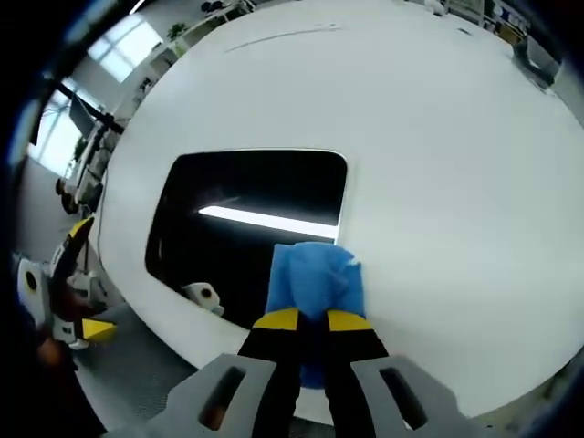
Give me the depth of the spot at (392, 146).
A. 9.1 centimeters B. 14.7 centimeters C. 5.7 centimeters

B.

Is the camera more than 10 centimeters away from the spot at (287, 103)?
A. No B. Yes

B.

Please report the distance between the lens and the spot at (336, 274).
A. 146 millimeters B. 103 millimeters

B.

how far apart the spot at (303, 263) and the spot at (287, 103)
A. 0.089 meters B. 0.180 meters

B.

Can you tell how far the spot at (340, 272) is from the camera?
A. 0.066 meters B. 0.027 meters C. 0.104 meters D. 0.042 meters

C.

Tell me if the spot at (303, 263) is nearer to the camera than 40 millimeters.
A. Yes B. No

B.

